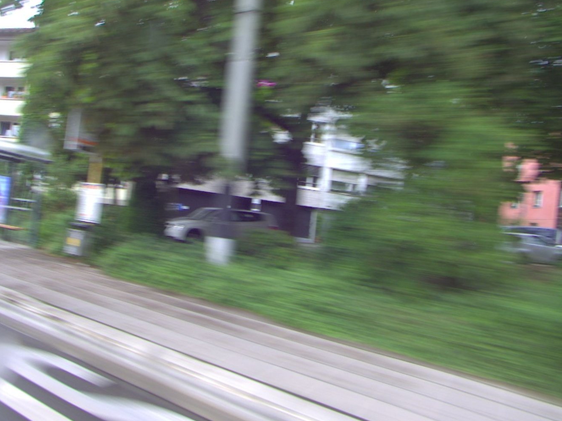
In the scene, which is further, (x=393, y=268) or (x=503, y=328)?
(x=393, y=268)

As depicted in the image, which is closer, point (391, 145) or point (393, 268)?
point (393, 268)

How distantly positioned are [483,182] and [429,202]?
0.78m

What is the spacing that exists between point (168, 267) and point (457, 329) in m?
5.10

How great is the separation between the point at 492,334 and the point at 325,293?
2.27 meters

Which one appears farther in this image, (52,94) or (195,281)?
(52,94)

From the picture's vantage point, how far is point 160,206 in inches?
469

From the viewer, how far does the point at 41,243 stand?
10793 mm

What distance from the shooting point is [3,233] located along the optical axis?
39.2 feet

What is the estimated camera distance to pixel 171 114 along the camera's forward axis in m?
8.29

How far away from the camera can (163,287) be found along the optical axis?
7.73 m

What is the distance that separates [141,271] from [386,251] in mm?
4713

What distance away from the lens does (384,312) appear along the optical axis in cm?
637

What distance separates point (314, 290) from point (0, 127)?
1351 inches

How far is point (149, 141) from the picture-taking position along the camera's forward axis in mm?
8954

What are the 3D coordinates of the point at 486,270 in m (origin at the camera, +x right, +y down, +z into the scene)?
(2.96, 0.85, 6.42)

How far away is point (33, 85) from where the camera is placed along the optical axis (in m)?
7.51

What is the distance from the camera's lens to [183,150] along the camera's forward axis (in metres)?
8.48

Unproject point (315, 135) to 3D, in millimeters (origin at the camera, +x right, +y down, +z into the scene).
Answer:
(668, -1437, 8485)

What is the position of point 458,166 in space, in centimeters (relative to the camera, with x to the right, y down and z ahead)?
(268, -63, 671)

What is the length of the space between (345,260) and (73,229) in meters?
7.08

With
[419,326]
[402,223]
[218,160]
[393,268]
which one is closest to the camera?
[419,326]

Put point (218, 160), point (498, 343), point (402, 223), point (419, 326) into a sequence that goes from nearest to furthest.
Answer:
point (498, 343), point (419, 326), point (402, 223), point (218, 160)
